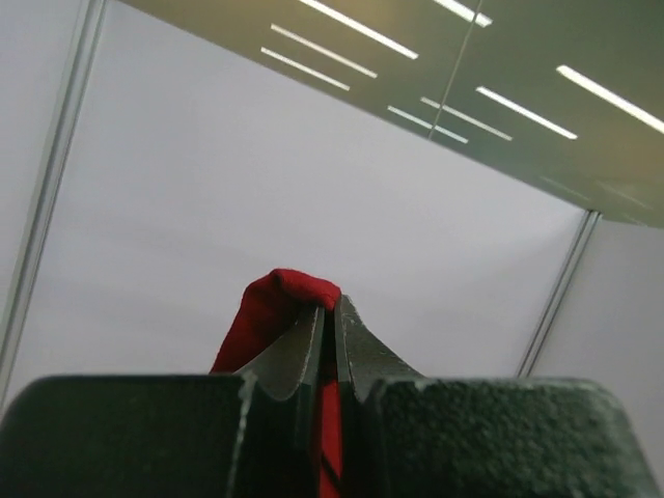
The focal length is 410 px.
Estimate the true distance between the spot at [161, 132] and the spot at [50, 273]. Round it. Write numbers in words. fourteen inches
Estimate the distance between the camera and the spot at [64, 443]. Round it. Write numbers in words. one inch
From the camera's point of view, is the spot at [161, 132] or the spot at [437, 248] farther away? the spot at [437, 248]
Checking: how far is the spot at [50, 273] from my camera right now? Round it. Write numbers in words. thirty inches
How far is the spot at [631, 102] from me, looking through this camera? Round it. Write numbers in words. twenty-four inches
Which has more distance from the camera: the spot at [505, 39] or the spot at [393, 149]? the spot at [393, 149]
